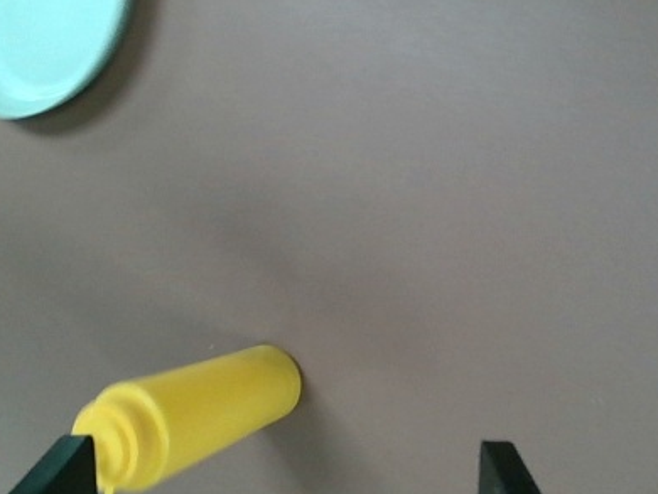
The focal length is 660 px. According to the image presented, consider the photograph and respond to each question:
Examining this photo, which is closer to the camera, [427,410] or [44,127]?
[427,410]

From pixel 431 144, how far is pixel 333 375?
0.492 feet

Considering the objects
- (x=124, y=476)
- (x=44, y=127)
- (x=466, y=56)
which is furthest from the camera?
(x=44, y=127)

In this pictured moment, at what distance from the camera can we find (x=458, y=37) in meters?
0.364

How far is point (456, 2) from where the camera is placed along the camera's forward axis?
0.364m

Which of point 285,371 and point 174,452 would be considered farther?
point 285,371

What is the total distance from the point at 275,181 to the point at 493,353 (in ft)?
0.553

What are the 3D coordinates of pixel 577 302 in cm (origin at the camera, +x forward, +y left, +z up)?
(34.0, -13.0, -2.9)

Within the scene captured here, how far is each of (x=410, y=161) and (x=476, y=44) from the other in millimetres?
75

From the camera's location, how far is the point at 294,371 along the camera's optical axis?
0.404 m

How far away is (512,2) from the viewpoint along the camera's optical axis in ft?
1.153

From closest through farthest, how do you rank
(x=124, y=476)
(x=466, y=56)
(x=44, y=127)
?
1. (x=124, y=476)
2. (x=466, y=56)
3. (x=44, y=127)

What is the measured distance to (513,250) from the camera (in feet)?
1.160

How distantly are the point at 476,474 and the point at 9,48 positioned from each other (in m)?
0.458

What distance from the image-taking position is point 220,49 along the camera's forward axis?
43.1cm

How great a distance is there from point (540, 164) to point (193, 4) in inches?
10.13

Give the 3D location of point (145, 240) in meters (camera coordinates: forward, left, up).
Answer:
(0.460, 0.128, 0.005)

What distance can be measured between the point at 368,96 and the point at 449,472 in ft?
0.726

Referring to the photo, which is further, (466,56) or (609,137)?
(466,56)

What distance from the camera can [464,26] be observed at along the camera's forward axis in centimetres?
36.2

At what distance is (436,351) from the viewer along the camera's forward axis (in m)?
0.372

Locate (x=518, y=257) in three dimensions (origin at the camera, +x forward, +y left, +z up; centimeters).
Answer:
(35.3, -10.3, -0.5)

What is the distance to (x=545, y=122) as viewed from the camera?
0.346 meters
